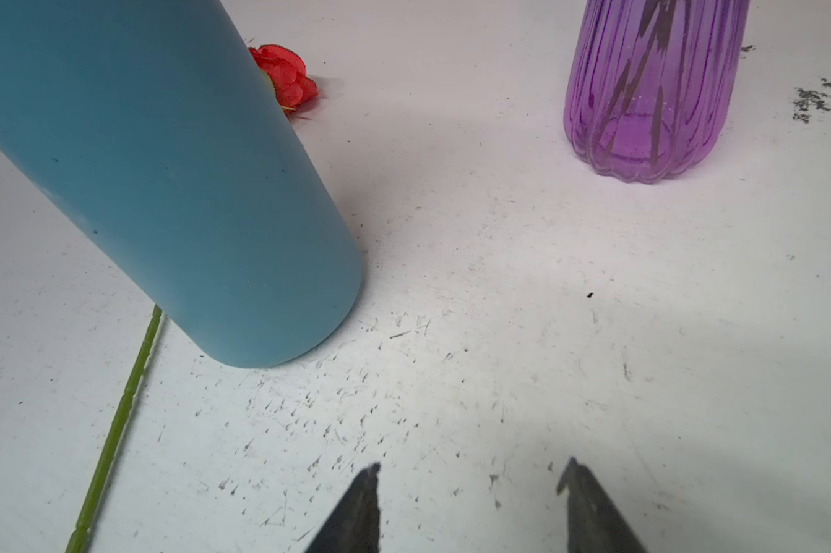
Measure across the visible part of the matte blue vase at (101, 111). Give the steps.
True size ≈ 8.3 cm
Opposite edges: (31, 180), (217, 0)
Size in pixels = √((217 − 31)² + (180 − 0)²) = 259 px
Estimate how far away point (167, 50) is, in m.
0.131
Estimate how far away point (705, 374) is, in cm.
20.3
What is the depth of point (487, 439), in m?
0.195
